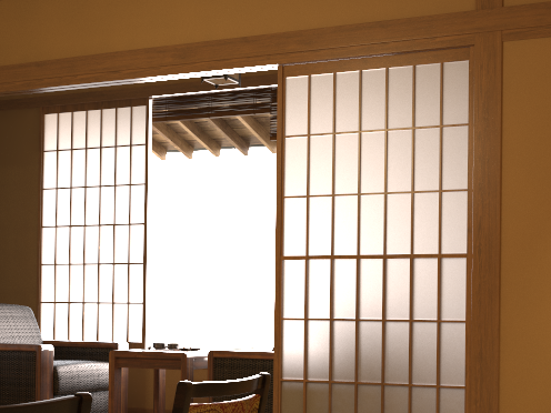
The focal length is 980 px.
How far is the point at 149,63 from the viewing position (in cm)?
520

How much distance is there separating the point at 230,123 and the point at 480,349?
184 inches

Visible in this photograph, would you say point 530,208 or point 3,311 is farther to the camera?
point 3,311

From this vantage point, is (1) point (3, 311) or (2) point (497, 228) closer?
(2) point (497, 228)

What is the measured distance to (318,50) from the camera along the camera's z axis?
477cm

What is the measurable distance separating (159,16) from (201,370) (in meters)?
2.66

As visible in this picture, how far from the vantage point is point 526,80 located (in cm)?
430

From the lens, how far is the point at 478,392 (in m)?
4.23

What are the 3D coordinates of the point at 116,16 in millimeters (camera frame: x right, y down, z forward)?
(-829, -989, 5350)

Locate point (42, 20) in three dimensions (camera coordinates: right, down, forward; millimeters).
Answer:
(-1258, -1001, 5574)

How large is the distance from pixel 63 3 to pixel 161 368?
2.08m

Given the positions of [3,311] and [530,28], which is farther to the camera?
[3,311]

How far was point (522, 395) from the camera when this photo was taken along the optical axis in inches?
163

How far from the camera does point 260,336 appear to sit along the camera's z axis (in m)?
13.5

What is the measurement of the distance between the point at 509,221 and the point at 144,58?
210 centimetres

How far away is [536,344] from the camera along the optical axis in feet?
13.6

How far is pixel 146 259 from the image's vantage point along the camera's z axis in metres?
7.14

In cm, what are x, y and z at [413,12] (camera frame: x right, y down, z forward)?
(64, -88, 458)

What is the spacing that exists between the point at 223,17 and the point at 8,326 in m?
2.70

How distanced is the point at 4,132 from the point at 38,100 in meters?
0.41

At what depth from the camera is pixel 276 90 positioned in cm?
686
